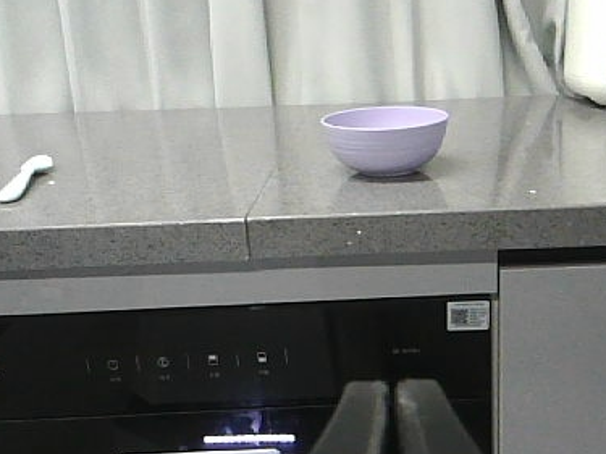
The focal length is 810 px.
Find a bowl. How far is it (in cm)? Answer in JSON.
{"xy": [378, 139], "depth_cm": 78.6}
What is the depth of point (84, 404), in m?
0.79
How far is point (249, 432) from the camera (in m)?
0.81
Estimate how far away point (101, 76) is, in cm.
131.8
